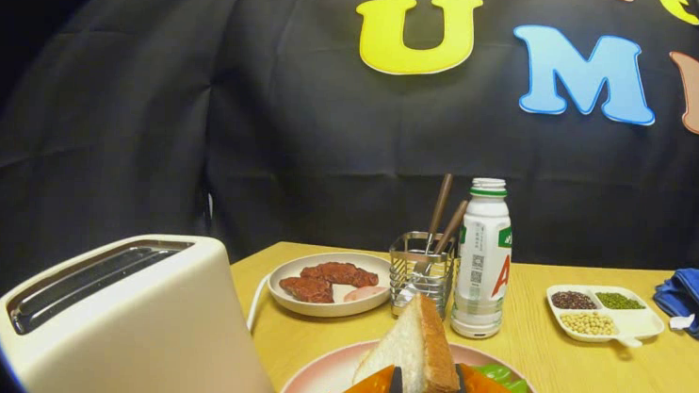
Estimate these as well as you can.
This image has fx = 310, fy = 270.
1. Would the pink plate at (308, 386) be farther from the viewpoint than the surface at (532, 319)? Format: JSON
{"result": false}
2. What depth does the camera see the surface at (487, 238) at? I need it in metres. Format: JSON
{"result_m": 0.293}
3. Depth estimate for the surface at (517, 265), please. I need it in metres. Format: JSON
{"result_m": 0.532}
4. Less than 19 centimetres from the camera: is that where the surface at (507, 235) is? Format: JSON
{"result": false}
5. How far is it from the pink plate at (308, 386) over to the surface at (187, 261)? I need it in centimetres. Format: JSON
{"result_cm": 15.2}
